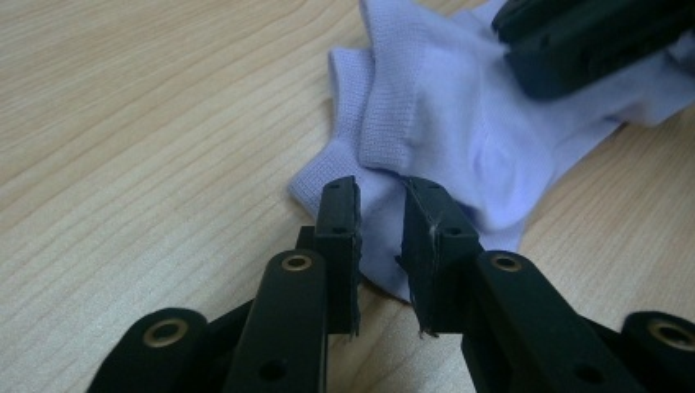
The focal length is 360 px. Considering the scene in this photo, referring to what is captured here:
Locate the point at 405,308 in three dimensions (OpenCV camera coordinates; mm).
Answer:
(17, 34, 107)

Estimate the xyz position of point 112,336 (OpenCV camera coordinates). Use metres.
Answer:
(-0.066, 0.039, 0.099)

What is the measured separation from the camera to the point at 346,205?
8.4 cm

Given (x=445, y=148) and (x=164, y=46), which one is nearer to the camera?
(x=445, y=148)

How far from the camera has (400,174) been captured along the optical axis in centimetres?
10.4

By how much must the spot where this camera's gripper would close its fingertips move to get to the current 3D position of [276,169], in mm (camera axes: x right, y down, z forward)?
(-35, -17, 13)

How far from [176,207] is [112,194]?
0.071 feet

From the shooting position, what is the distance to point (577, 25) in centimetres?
8.6

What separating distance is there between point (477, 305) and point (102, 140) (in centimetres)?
13.1

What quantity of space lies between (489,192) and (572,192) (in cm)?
5.4

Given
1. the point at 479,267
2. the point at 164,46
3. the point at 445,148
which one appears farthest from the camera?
the point at 164,46

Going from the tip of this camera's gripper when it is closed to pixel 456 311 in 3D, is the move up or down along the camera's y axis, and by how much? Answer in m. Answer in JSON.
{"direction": "down", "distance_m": 0.017}

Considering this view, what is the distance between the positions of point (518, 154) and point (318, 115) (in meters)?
0.07

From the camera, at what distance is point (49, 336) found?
0.10 metres

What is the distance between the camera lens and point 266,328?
54 mm

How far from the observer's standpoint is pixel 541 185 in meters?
0.12

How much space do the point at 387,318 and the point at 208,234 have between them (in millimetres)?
62

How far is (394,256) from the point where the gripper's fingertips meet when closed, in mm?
17

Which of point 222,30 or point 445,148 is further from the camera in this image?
point 222,30

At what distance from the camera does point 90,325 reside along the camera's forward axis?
100 millimetres

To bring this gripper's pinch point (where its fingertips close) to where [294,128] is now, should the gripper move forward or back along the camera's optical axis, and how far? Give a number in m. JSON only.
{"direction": "forward", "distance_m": 0.021}

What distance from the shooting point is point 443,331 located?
0.253 ft

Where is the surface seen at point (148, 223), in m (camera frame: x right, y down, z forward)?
(-0.064, 0.009, 0.113)

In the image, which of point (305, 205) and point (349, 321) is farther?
point (305, 205)

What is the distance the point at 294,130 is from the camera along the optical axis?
0.13m

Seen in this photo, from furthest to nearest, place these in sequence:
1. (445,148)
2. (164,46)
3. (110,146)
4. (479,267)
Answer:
(164,46) → (110,146) → (445,148) → (479,267)

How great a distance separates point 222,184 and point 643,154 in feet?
0.55
